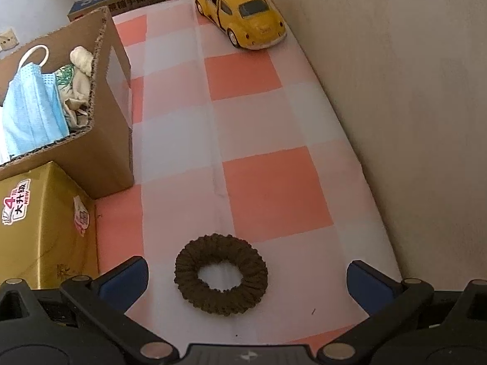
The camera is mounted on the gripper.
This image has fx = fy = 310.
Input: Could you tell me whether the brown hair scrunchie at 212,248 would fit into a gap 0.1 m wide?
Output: yes
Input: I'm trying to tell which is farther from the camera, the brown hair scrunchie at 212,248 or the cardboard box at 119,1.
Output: The cardboard box is the more distant one.
